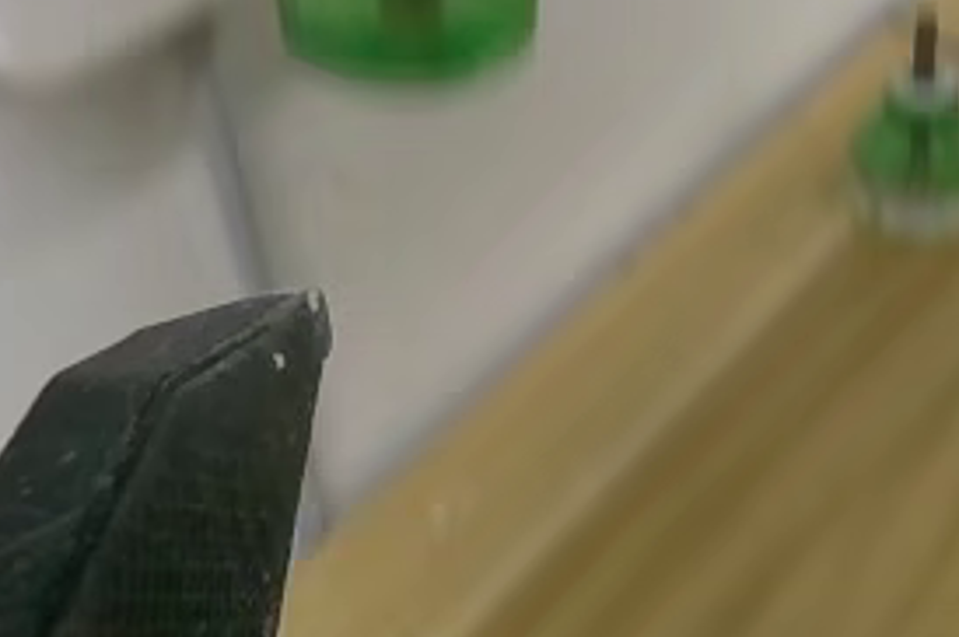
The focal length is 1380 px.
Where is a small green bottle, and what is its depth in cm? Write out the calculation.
Pixel: (922, 152)
Edge pixels: (920, 19), (920, 239)
Apparent size = 239 - 19 = 220 px
Physical size ≈ 7.3 cm
Depth = focal length × physical size / apparent size = 1380 × 7.3 / 220 = 45.8 cm
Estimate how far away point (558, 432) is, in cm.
41.0
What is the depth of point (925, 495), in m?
0.382
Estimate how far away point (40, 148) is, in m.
0.262
